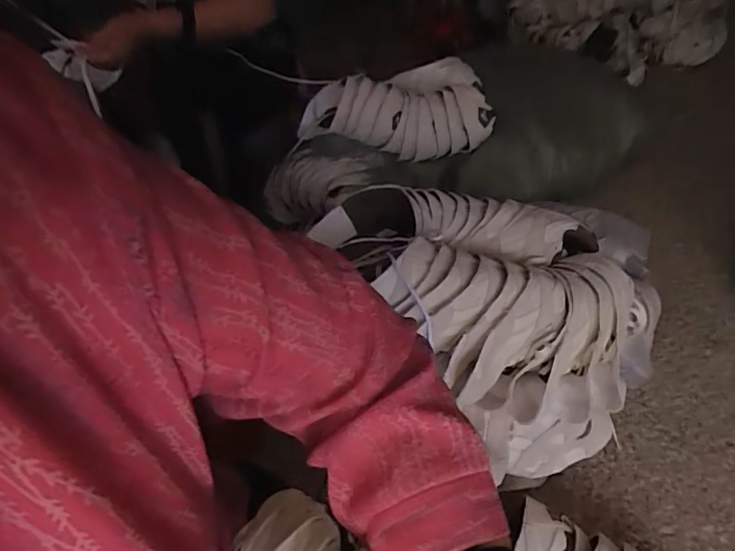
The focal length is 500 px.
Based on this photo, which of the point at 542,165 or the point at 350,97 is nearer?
the point at 350,97

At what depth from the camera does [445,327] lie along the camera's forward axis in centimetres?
57.0

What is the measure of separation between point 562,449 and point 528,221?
31.5 cm

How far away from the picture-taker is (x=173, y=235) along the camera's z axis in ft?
0.680

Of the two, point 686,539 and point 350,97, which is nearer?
point 686,539

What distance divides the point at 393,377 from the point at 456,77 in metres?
0.737

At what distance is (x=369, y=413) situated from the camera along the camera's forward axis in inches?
9.97

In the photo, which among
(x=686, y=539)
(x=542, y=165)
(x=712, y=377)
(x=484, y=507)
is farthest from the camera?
(x=542, y=165)

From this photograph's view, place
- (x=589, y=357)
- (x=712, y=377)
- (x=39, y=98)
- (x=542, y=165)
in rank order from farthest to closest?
(x=542, y=165) → (x=712, y=377) → (x=589, y=357) → (x=39, y=98)

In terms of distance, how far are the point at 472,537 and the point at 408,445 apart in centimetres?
5.0

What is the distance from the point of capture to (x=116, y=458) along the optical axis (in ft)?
0.709

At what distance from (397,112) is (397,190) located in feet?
0.856

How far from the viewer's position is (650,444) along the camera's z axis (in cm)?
78.9

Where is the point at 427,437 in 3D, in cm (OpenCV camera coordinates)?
(3.1, 8.2, 25.0)

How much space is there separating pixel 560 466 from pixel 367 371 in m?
0.518

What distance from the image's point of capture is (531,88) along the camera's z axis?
100.8 cm

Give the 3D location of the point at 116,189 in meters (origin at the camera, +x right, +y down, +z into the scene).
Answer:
(-0.087, -0.030, 0.182)

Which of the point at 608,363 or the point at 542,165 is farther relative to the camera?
the point at 542,165

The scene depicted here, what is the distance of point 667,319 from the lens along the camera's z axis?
0.935 meters

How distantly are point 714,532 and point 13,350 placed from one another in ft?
2.881

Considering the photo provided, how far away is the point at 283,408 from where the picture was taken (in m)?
0.277

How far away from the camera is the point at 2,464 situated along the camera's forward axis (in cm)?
17.2

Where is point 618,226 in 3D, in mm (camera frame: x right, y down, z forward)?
(473, -92, 909)
